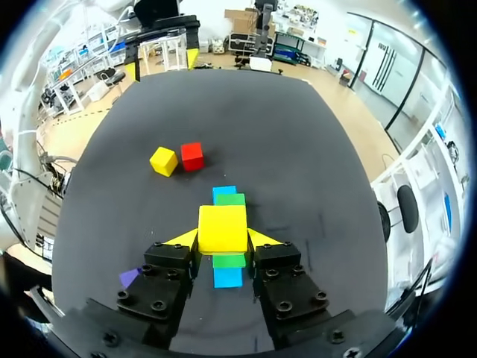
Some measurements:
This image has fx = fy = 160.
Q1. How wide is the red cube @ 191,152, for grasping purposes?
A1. About 3.1 cm

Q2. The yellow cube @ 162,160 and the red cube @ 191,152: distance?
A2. About 4.4 cm

